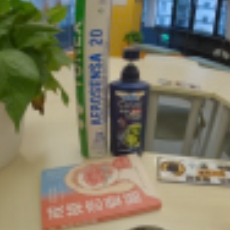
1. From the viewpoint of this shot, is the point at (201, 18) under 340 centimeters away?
Nope
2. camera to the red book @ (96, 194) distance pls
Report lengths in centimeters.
36.3 centimeters
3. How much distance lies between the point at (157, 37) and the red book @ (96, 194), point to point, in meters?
5.647 meters
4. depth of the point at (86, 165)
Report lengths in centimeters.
43.6 centimeters
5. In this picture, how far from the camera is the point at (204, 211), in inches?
13.1 inches
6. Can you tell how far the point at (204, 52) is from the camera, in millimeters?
4793 millimeters
